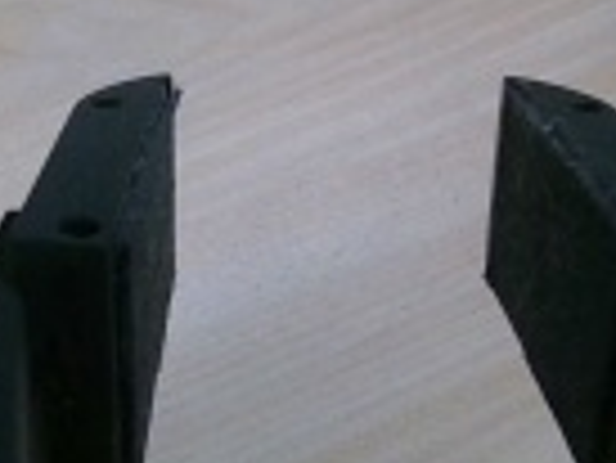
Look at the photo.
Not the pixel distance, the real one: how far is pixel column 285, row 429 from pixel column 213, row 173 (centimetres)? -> About 5.6 centimetres apart.
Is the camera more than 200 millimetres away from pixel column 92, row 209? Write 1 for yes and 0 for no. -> 0
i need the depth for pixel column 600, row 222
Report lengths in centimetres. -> I'd say 8.5 centimetres.
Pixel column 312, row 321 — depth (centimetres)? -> The camera is 18.8 centimetres from pixel column 312, row 321.
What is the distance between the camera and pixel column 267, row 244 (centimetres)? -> The depth is 19.5 centimetres.
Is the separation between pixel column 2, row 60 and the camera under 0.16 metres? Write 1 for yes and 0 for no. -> 0
